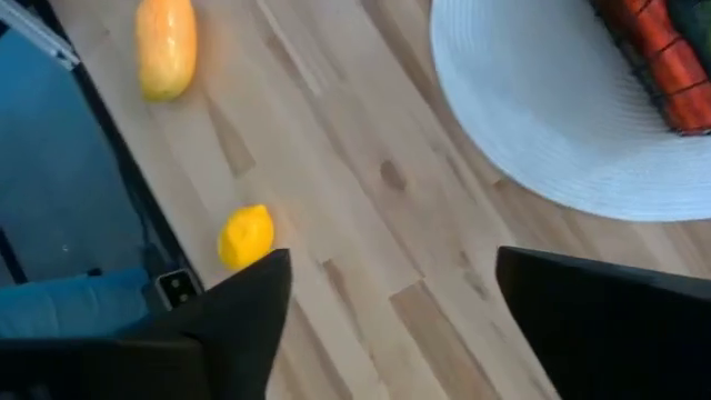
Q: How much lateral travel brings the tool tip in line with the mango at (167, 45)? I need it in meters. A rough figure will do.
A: 0.21 m to the left.
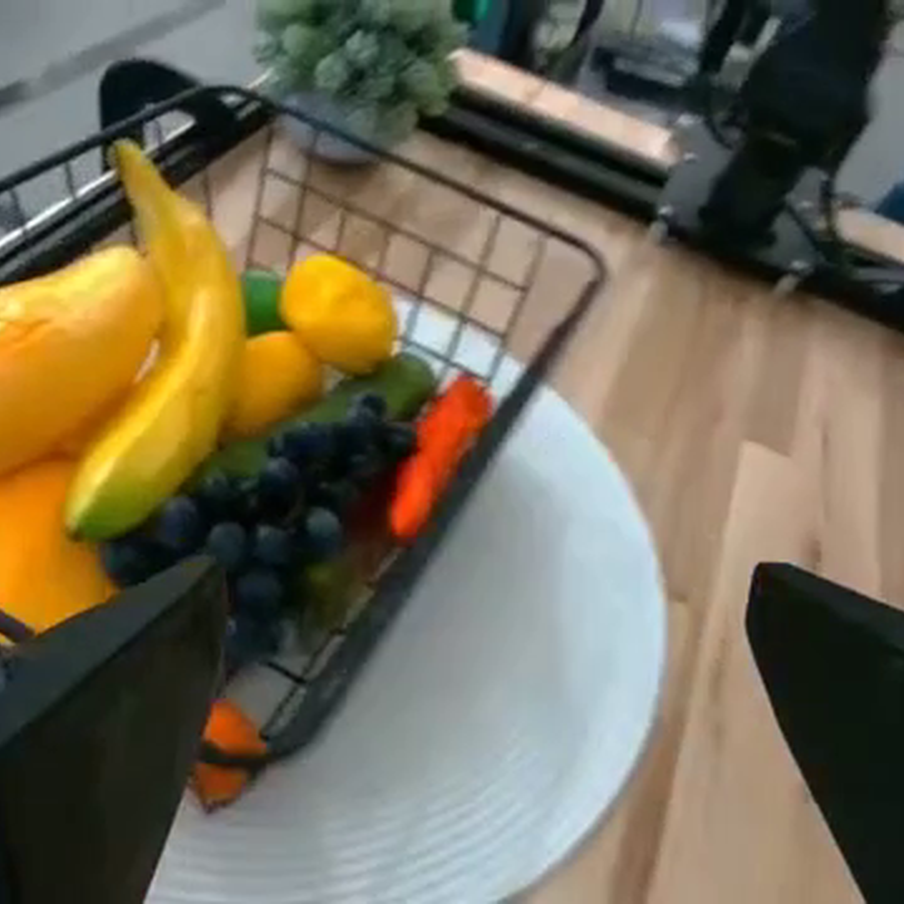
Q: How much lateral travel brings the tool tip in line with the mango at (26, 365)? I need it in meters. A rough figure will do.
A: 0.16 m to the left.
